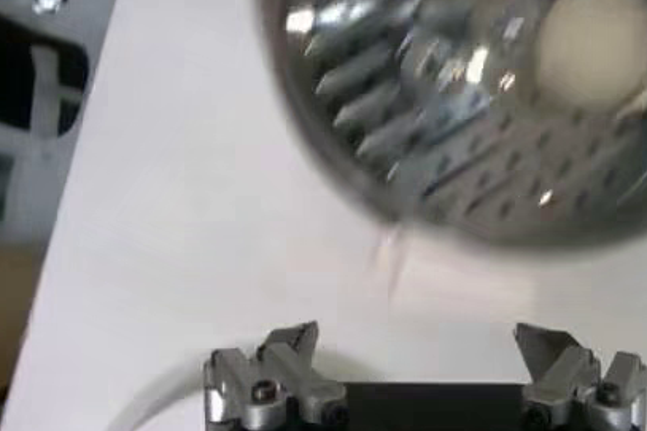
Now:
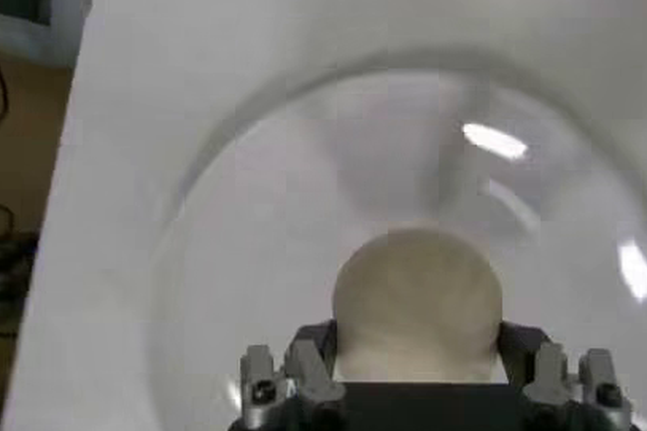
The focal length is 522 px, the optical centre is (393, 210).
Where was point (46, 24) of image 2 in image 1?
[0, 219]
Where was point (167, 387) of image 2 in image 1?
out of view
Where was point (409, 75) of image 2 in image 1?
hidden
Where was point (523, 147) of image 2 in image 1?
hidden
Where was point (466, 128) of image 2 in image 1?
hidden
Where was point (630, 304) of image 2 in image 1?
out of view
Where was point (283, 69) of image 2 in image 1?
[170, 362]
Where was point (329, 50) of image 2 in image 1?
[204, 347]
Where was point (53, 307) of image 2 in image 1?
out of view
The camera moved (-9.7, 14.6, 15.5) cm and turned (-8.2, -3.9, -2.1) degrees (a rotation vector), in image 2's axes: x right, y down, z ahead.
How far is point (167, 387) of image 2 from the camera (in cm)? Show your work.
Match in image 1: out of view, so can't triangulate
Estimated depth ≈ 32.5 cm
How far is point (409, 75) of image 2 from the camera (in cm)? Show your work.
Match in image 1: hidden, so can't triangulate
Estimated depth ≈ 30.3 cm
